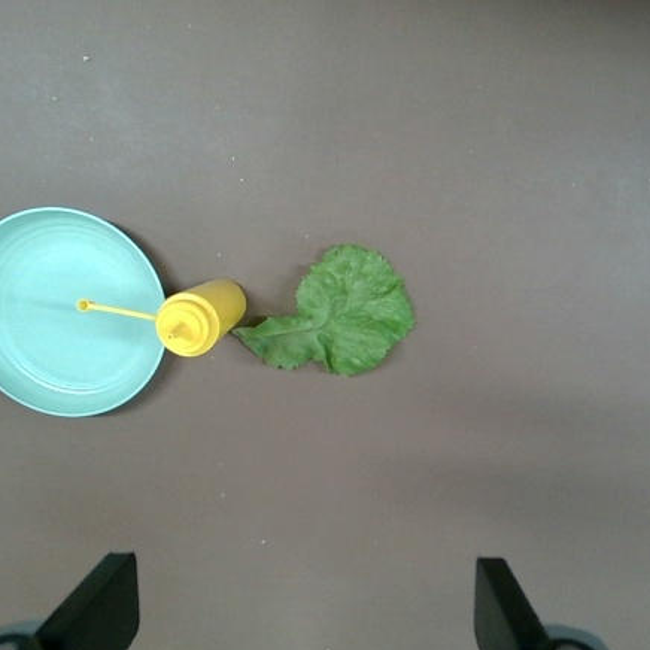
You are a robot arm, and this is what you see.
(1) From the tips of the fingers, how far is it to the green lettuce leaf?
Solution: 40.1 cm
